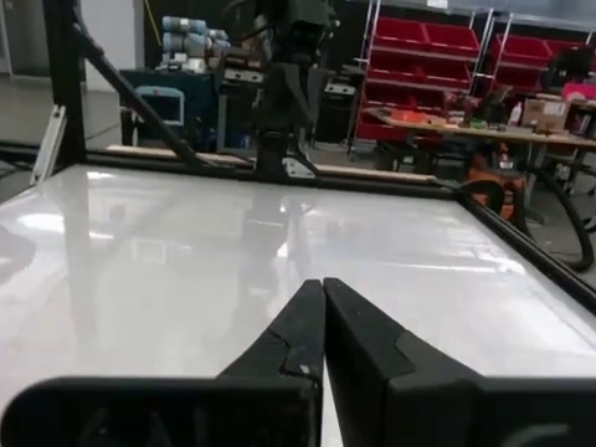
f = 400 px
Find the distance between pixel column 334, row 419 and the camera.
~11.0 in
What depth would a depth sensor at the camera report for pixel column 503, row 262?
~22.0 in
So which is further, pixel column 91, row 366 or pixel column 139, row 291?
Pixel column 139, row 291
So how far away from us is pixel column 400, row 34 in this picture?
~159.4 in
